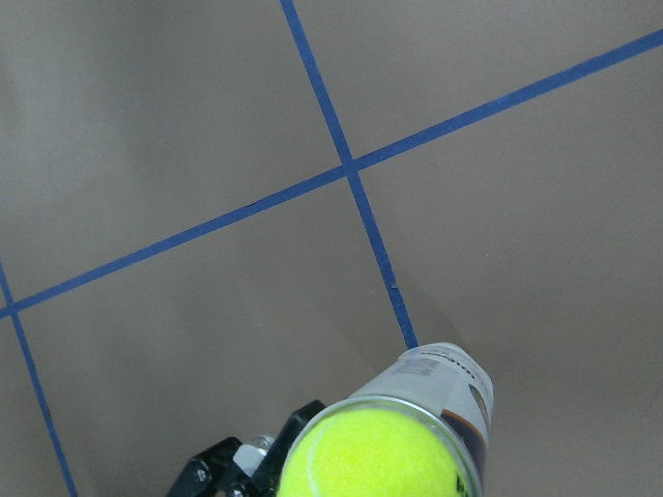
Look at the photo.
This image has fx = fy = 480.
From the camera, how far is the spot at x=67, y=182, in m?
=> Around 0.477 meters.
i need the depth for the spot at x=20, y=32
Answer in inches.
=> Roughly 19.0 inches from the viewpoint.
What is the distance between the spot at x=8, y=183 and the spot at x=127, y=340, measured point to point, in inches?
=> Somewhere around 8.4 inches.
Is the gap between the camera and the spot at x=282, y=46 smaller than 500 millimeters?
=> yes
